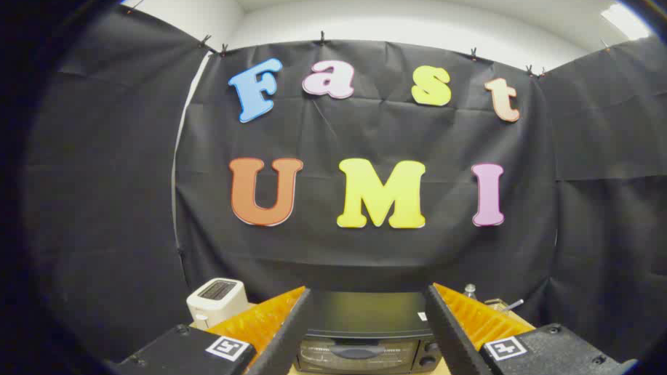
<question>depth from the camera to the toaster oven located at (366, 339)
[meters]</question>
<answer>About 0.352 m.</answer>
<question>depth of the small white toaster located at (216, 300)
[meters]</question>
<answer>About 0.515 m.</answer>
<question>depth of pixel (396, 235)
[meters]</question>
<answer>About 0.873 m.</answer>
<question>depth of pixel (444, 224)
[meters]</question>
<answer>About 0.857 m.</answer>
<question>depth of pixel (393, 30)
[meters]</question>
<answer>About 1.104 m.</answer>
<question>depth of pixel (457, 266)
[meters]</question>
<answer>About 0.825 m.</answer>
